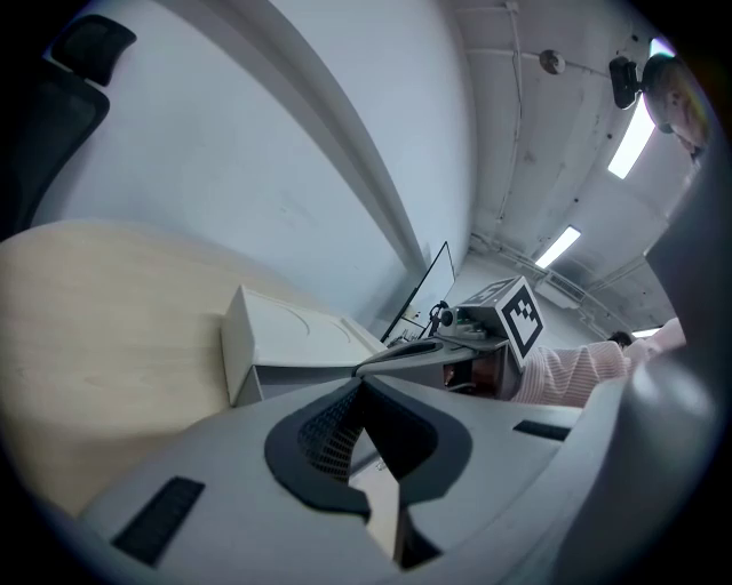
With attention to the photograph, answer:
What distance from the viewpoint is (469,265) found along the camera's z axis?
376.9cm

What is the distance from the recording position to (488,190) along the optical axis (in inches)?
81.27

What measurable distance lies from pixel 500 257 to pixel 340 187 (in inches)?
165.94

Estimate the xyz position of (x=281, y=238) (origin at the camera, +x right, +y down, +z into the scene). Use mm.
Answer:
(-380, -233, 736)

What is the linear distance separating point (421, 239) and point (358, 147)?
0.963m

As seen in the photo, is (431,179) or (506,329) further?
(431,179)

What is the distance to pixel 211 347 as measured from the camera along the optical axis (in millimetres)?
181

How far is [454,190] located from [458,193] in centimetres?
17.7

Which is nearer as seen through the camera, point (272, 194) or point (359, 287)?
point (272, 194)

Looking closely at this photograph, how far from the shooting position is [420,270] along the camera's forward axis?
220.3 cm

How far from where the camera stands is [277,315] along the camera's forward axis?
0.238 metres

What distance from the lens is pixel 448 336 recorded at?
0.578 feet

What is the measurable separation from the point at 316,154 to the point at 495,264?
14.418ft

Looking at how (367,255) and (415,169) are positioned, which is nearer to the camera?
(415,169)

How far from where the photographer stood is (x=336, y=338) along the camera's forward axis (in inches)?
11.84

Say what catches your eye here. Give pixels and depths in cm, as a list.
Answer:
- box (280, 344): 18.4 cm

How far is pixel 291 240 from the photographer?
77.9cm

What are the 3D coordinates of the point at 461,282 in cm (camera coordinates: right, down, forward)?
(230.3, -13.6, 377.1)
